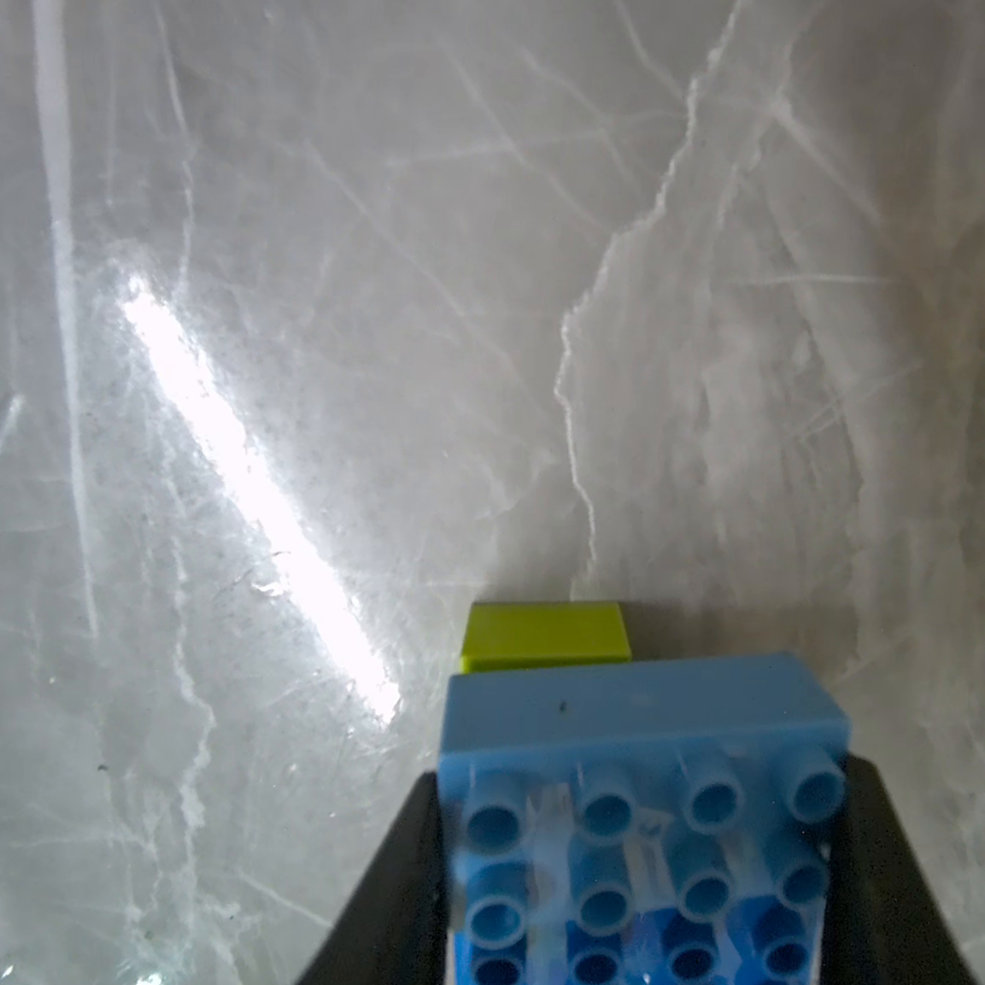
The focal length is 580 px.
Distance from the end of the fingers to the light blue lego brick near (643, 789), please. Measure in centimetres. I'd put it at 1.6 cm.
